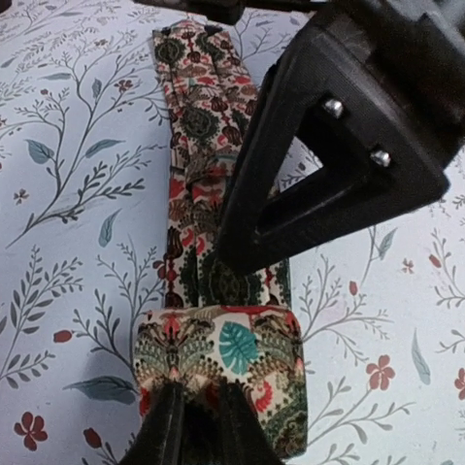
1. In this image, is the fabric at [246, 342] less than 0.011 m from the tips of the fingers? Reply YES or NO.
NO
